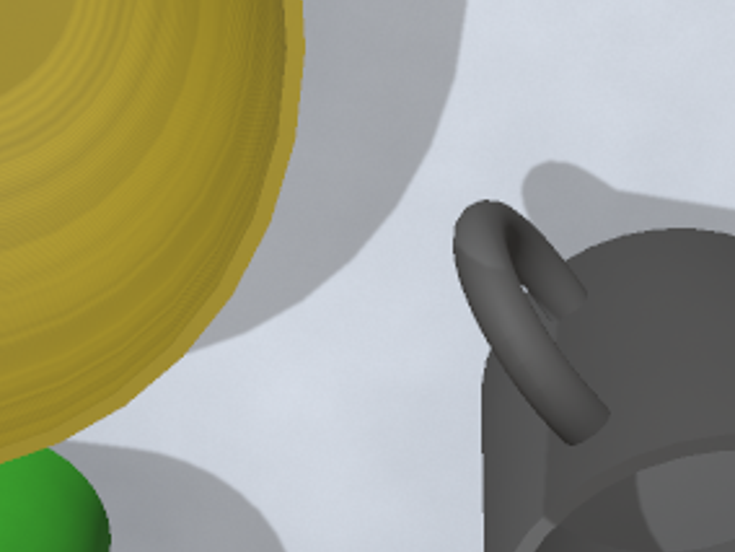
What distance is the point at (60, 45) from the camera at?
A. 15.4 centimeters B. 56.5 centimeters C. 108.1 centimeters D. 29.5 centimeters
D
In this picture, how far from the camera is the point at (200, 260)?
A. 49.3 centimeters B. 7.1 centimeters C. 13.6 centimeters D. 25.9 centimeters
D
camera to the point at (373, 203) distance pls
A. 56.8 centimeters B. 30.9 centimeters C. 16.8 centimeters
B
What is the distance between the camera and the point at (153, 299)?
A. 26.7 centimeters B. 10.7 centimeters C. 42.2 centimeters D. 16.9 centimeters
A
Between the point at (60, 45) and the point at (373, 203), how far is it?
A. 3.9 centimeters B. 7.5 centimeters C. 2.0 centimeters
B
